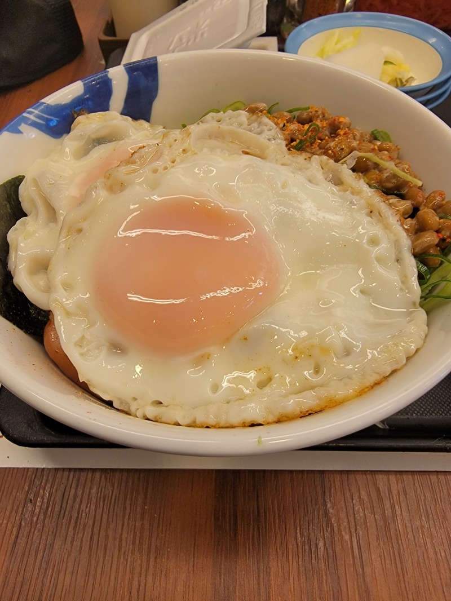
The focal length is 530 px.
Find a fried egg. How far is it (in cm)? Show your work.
Pixel: (230, 279)
Endpoints: (47, 270), (416, 291)
Apparent size = √((416 − 47)² + (291 − 270)²) = 370 px
Actual size ≈ 10.8 cm
Distance = focal length × actual size ÷ apparent size = 530 × 10.8 ÷ 370 = 15.5 cm
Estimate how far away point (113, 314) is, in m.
0.153
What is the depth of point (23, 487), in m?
0.169
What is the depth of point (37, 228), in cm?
16.9
